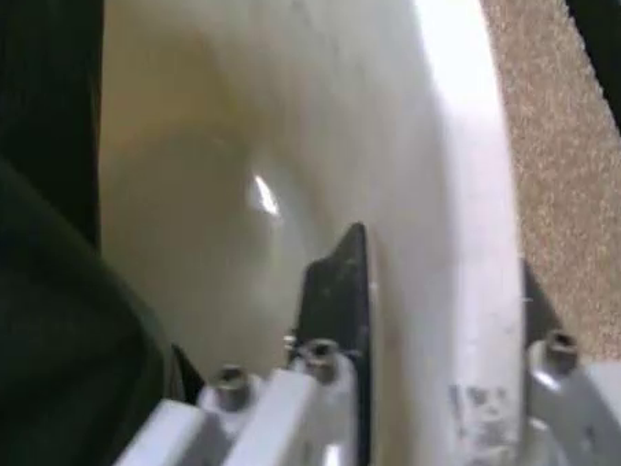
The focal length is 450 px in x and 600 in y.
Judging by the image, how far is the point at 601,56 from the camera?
0.343 m

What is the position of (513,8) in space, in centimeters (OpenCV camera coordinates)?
(17.0, -14.1, 36.0)

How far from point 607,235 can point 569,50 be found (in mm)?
120

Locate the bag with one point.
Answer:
(0, 329)

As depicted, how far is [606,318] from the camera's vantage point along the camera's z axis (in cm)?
33.6

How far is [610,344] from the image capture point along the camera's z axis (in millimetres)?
333

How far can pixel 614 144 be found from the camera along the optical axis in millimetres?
347

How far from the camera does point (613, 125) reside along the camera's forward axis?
348mm

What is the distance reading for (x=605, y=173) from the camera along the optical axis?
0.346m

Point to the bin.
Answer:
[233, 124]

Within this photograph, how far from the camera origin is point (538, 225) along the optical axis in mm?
346

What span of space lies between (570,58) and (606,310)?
16.0 centimetres

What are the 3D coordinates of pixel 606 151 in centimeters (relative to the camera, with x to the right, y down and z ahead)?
(24.7, -5.1, 34.7)

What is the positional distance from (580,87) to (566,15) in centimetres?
4.7

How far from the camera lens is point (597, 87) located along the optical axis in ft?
1.153
